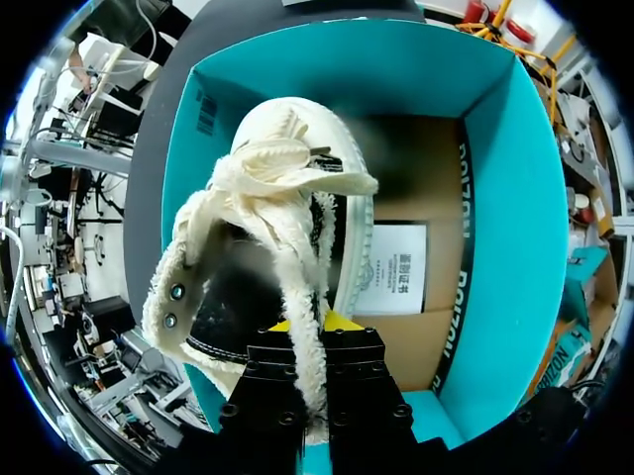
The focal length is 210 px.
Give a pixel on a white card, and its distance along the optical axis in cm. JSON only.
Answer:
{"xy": [394, 267], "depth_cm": 23.4}

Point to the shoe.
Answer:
[287,198]

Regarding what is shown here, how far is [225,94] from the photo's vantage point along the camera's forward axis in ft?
0.537

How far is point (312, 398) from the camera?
2.25 inches

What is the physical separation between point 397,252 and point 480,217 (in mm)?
107

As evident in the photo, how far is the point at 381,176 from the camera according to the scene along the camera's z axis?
23.4 cm

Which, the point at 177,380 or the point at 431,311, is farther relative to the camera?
the point at 177,380

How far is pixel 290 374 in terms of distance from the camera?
0.068 metres

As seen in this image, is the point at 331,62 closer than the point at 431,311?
Yes

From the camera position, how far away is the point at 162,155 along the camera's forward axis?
12.24 inches

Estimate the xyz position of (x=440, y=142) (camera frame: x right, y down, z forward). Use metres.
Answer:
(0.154, -0.117, 0.213)

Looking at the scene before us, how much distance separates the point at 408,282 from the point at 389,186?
117mm

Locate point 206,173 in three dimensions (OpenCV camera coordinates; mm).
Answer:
(-100, -55, 163)

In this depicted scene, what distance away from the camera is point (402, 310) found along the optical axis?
0.232m

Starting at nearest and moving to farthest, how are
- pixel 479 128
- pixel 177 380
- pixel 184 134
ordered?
1. pixel 184 134
2. pixel 479 128
3. pixel 177 380

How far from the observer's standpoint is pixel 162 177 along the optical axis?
12.22 inches

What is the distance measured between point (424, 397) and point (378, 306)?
0.557ft

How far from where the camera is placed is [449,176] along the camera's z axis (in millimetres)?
214

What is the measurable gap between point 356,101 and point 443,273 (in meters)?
0.227
